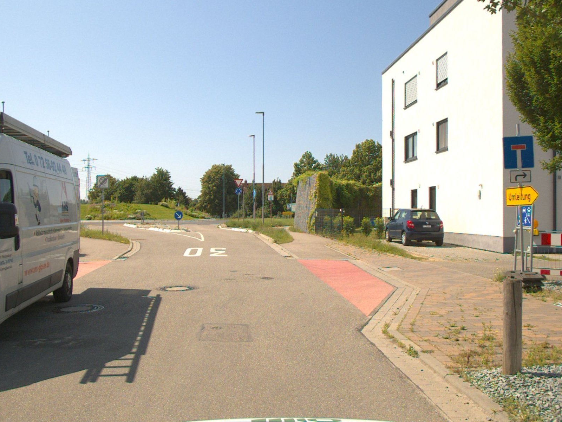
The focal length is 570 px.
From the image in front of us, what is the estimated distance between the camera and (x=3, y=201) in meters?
5.85

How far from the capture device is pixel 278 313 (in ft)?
27.7

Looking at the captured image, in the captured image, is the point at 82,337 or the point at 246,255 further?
the point at 246,255

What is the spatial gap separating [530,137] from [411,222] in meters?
12.7

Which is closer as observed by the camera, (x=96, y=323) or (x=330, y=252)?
(x=96, y=323)

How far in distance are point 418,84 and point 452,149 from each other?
577 cm

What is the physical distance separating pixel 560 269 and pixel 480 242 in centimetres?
780

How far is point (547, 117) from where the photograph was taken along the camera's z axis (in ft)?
39.4

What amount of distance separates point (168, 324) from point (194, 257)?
10.6 meters

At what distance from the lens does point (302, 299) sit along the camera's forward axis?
386 inches

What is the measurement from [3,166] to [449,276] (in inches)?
390

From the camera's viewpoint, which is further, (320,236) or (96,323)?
(320,236)

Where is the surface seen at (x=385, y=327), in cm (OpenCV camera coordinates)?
(138, 147, 756)

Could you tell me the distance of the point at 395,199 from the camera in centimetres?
3373

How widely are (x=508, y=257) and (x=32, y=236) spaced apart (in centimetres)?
1494

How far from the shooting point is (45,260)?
7817 millimetres

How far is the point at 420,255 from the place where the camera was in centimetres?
1872

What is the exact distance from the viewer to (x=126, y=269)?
1476 cm

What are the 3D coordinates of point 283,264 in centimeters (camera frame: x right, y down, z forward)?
(7, 145, 1602)

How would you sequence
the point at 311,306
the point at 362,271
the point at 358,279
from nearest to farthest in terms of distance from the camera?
1. the point at 311,306
2. the point at 358,279
3. the point at 362,271

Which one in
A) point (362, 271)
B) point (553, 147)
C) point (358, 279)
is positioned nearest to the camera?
point (553, 147)

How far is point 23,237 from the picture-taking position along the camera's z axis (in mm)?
6810

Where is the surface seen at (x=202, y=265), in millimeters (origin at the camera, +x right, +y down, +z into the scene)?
(-2148, 1416, 15450)
